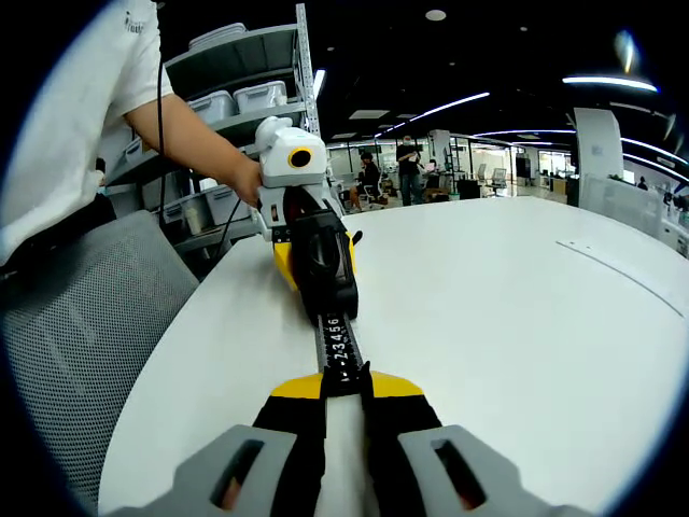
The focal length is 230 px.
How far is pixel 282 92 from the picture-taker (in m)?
0.959

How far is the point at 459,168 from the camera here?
4.706m

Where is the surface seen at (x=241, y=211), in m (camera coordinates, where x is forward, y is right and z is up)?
(1.184, -0.613, 0.317)

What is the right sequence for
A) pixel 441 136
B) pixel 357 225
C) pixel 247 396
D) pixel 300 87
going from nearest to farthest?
pixel 247 396, pixel 357 225, pixel 300 87, pixel 441 136

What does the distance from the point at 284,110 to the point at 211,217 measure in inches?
30.67

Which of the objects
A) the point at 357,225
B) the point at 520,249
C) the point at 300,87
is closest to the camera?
the point at 520,249

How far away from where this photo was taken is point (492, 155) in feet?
15.140

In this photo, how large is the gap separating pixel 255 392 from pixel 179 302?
23.3 cm

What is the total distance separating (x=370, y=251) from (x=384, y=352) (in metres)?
0.199

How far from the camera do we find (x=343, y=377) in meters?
0.113

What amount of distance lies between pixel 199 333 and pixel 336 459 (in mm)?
179

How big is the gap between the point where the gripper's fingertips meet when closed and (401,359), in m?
0.031

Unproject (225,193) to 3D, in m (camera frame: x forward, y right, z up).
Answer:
(1.133, -0.709, 0.424)

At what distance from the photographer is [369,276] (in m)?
0.254

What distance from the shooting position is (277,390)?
86 mm

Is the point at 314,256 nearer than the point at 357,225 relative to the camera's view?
Yes

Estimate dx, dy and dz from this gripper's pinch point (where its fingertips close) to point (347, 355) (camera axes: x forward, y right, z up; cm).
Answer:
(0.3, -0.5, 0.9)

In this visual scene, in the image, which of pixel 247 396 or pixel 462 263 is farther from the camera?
pixel 462 263

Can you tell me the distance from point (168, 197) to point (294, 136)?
261.0cm

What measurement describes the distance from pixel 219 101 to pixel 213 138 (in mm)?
1023

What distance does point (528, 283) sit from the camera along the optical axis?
0.181m

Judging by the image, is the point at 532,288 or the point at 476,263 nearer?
the point at 532,288

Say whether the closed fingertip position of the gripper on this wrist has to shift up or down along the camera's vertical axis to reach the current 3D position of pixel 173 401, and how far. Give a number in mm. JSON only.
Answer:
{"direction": "down", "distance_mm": 34}

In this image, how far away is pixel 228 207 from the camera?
1169mm

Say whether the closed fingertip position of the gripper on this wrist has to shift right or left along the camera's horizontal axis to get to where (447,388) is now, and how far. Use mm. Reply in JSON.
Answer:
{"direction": "right", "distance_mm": 51}

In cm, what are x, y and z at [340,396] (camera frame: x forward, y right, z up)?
(11.3, -0.4, -7.2)

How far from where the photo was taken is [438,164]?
192.40 inches
